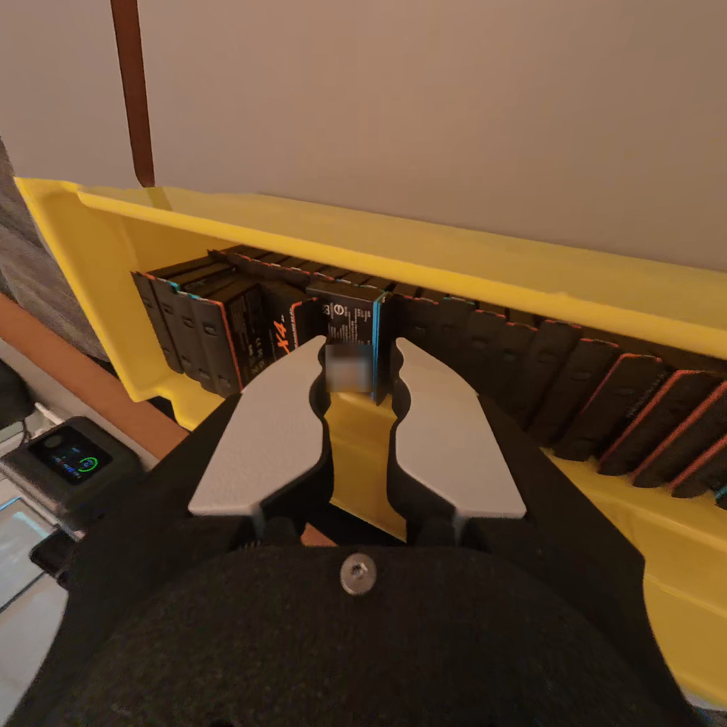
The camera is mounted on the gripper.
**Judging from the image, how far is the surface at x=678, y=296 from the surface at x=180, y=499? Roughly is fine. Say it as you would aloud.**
twelve centimetres

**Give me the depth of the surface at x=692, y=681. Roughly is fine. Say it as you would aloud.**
nine centimetres

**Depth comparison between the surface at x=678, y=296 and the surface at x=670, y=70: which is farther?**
the surface at x=670, y=70

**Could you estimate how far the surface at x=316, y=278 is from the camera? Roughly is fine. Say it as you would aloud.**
fifteen centimetres

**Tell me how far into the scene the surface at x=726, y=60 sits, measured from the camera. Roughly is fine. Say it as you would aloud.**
nine centimetres

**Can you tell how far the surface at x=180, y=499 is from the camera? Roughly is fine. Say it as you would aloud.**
six centimetres

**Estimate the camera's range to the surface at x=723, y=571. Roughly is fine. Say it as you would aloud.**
eleven centimetres

